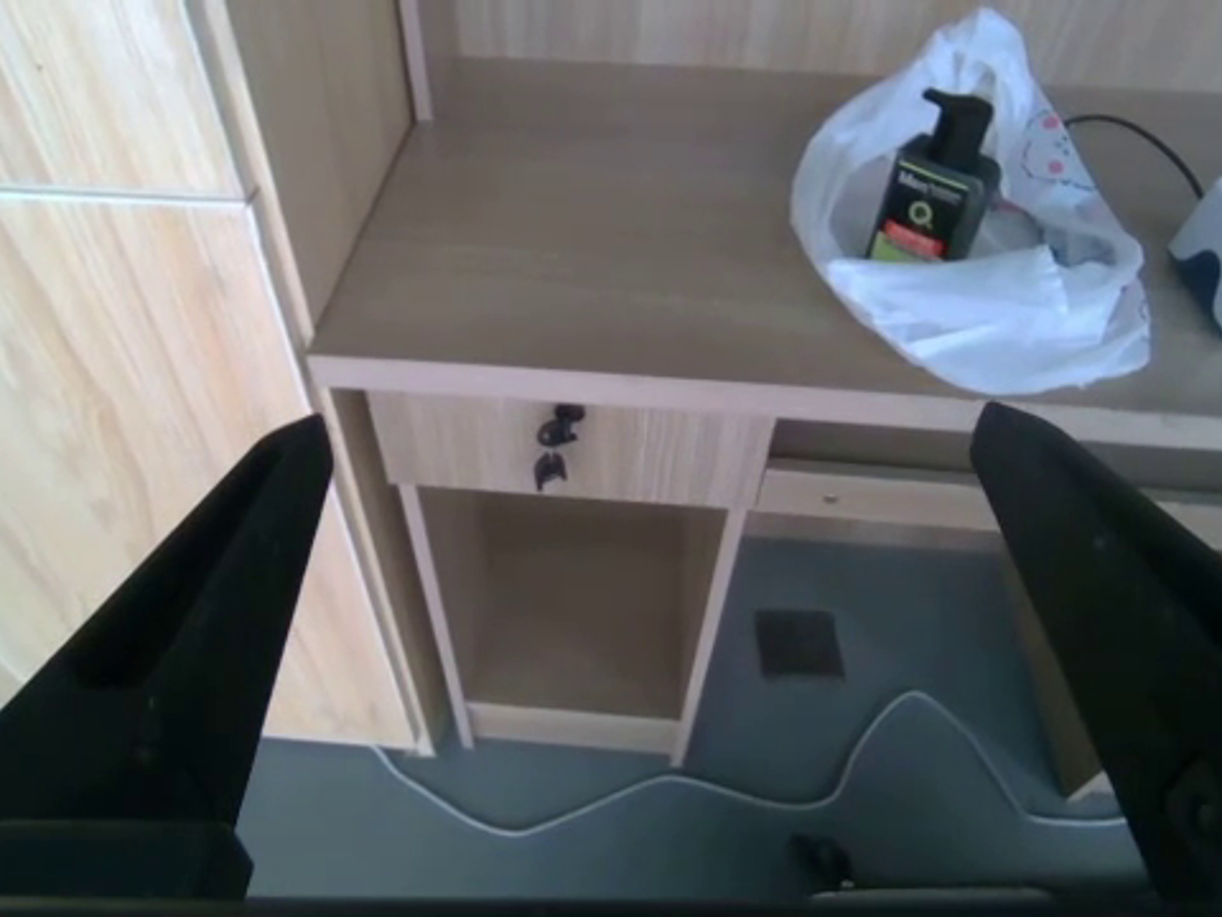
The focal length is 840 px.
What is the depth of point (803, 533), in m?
1.211
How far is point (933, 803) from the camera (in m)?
0.994
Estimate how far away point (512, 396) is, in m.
0.542
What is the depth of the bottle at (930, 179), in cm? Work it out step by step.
Actual size ~ 6.1 cm
Opposite edges: (895, 169), (990, 198)
Apparent size = sqrt((990 - 895)**2 + (198 - 169)**2) = 99 px
Distance from the camera = focal length * actual size / apparent size = 840 * 6.1 / 99 = 51.8 cm
